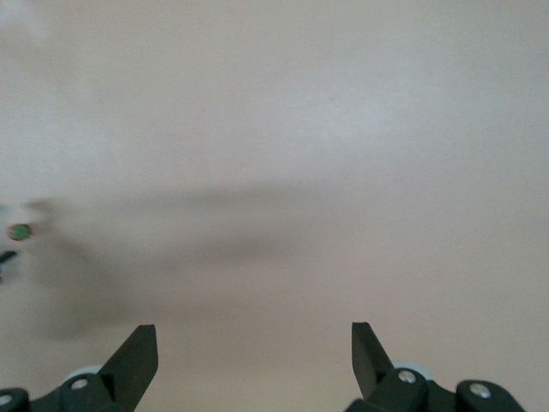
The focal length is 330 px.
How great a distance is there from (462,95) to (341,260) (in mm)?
333

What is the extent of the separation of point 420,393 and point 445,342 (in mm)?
601

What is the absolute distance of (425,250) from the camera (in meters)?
0.57

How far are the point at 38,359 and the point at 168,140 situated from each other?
1.726 feet

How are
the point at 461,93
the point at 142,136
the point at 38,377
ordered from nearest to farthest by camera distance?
the point at 461,93, the point at 142,136, the point at 38,377

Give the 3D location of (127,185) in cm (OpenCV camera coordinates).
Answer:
(-26.8, -3.9, 59.3)

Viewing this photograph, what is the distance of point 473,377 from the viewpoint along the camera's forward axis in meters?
0.61

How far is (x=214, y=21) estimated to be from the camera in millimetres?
532

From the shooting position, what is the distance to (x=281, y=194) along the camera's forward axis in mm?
575

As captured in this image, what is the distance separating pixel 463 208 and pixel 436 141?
0.12 metres

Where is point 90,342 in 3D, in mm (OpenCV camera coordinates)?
(-370, 269, 654)

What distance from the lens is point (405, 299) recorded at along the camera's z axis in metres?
0.59

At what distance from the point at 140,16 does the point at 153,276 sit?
45.0cm

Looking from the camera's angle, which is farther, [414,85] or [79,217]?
[79,217]

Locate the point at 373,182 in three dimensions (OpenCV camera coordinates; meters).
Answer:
(0.163, -0.042, 0.560)

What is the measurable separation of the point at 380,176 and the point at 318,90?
0.17 metres

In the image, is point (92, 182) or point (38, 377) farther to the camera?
point (38, 377)

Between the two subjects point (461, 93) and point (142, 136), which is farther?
point (142, 136)

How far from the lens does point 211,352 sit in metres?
0.64

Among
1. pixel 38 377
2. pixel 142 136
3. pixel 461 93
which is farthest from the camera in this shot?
pixel 38 377

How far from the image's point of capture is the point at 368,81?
1.744ft

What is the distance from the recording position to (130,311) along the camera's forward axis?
636 mm

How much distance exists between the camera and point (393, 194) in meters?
0.56
